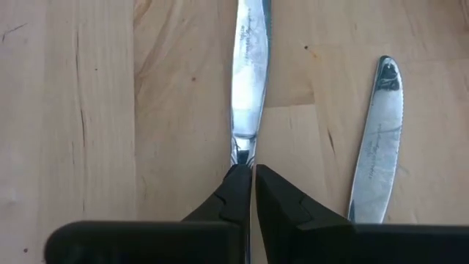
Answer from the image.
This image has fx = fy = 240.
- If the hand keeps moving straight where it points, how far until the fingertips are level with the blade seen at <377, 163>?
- Around 0.8 cm.
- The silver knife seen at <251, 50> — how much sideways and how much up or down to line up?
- Left: 0.1 cm, then up: 5.2 cm.
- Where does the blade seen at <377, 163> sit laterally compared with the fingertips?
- Right: 6.1 cm.
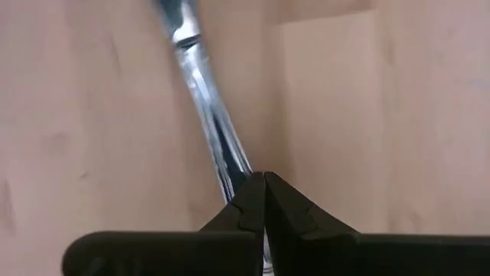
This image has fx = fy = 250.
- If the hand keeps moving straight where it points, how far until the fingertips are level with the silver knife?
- Around 0.6 cm.
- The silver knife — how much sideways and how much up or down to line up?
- Left: 1.8 cm, then up: 0.3 cm.
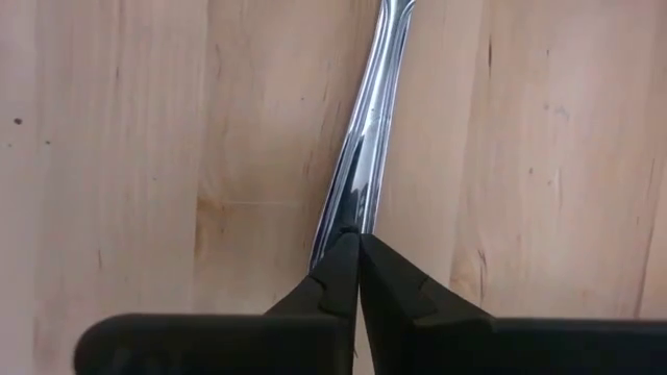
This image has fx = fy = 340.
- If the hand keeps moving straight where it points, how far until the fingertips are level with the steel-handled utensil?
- Around 0.7 cm.
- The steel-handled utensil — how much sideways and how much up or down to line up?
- Left: 0.3 cm, then up: 1.4 cm.
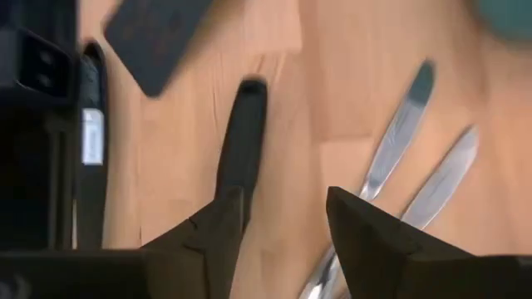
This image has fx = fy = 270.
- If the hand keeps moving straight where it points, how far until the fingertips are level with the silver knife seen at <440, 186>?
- Around 8.3 cm.
